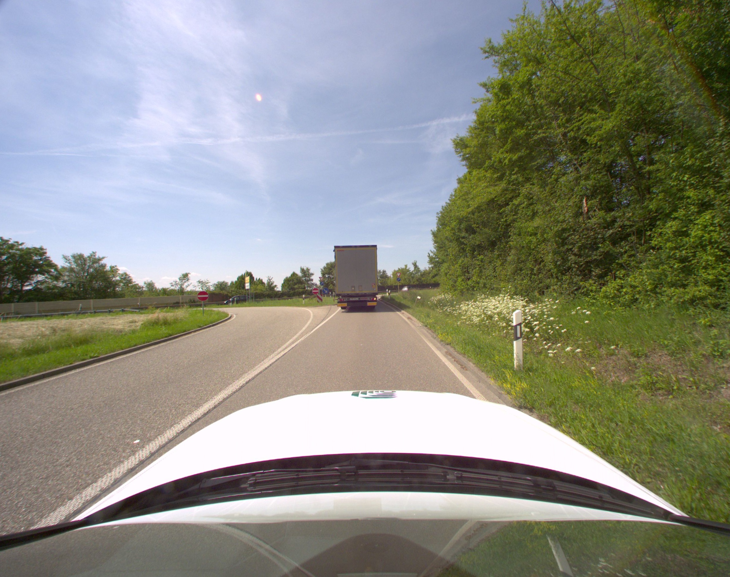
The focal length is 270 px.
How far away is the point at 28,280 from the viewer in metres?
36.1

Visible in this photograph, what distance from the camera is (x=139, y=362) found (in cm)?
617

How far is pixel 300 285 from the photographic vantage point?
217ft

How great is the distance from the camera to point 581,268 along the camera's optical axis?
7605 millimetres

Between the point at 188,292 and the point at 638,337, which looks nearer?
the point at 638,337

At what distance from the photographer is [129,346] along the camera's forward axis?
292 inches

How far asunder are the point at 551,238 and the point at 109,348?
12598 millimetres

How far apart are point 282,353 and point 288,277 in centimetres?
7039

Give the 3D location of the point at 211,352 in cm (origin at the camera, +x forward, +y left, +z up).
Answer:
(697, 406, -164)

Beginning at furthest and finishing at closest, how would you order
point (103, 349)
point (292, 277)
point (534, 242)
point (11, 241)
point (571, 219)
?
point (292, 277), point (11, 241), point (534, 242), point (571, 219), point (103, 349)

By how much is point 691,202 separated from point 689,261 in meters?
1.07

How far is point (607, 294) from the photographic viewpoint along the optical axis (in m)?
6.71

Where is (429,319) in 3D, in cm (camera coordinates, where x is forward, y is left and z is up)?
(1157, -251, -134)

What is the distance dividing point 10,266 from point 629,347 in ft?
202

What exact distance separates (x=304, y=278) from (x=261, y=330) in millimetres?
58452

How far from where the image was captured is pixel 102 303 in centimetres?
3841

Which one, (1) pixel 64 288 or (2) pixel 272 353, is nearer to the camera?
(2) pixel 272 353

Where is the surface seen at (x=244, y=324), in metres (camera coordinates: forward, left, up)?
(12.98, 5.99, -1.75)

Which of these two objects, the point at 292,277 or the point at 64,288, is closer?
the point at 64,288

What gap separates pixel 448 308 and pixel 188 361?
35.3 feet

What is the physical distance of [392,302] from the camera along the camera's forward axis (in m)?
22.3

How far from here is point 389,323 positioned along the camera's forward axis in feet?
38.3

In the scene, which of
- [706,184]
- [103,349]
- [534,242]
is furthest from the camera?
[534,242]
